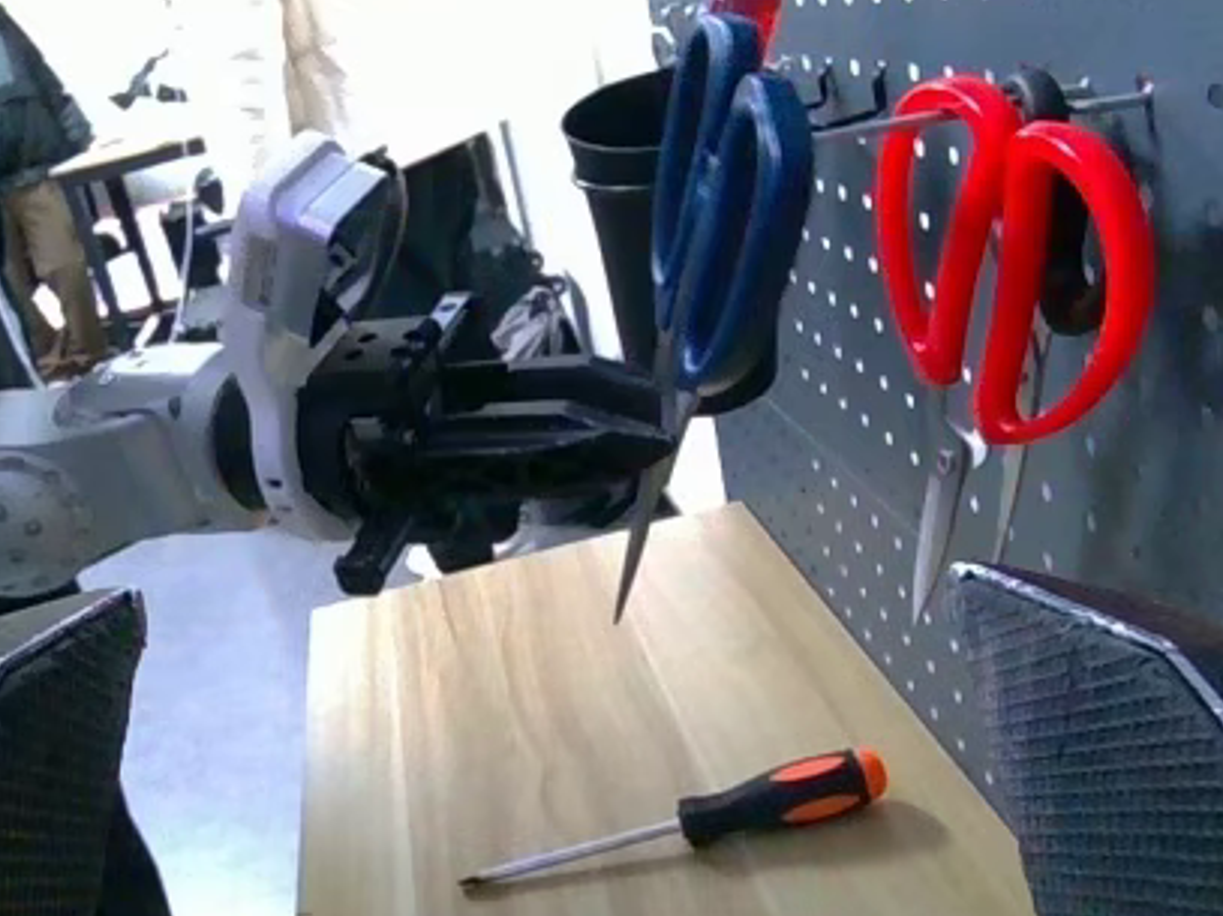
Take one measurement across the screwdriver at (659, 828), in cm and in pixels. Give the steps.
True size ≈ 17.8 cm
Edges: (465, 877), (885, 772)
Size in pixels = sqrt((885 - 465)^2 + (877 - 772)^2) = 433 px
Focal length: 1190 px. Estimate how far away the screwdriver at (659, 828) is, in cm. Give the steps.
Distance from the camera = focal length * true size / size in pixels = 1190 * 17.8 / 433 = 48.9 cm
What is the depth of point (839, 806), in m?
0.477
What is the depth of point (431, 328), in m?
0.365
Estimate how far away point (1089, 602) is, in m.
0.085
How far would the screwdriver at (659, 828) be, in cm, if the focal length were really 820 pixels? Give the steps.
Distance from the camera = focal length * true size / size in pixels = 820 * 17.8 / 433 = 33.7 cm
